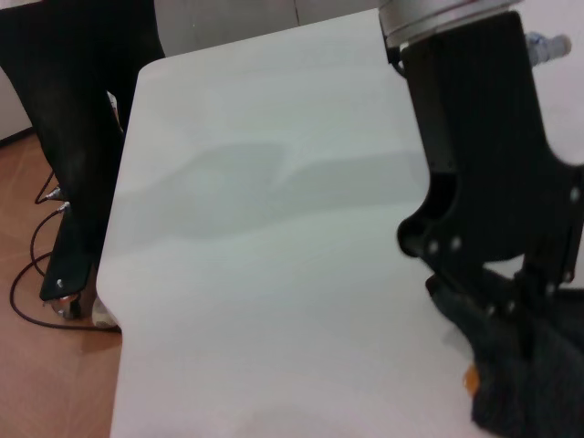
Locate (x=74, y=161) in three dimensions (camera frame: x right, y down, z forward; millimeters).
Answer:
(-500, -131, 1245)

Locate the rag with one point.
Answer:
[534, 374]

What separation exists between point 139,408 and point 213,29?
1631 millimetres

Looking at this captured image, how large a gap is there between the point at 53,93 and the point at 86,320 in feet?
1.87

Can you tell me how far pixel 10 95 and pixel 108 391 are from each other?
142.3 cm

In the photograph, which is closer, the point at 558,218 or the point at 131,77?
the point at 558,218

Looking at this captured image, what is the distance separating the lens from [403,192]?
394 mm

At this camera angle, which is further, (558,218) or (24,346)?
(24,346)

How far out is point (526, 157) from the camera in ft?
0.77

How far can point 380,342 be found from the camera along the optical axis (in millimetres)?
300

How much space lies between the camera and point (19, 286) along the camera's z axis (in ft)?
5.04

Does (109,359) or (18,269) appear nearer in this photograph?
(109,359)

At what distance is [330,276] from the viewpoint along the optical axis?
34.5 centimetres

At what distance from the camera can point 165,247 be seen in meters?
0.40

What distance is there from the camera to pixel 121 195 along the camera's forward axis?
45.7cm

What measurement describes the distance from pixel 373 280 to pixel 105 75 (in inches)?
44.99

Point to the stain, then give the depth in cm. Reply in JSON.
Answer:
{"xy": [471, 377], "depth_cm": 27.2}

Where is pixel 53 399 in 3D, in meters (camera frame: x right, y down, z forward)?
(-0.542, 0.396, 1.236)

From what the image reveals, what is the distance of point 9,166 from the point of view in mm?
2063
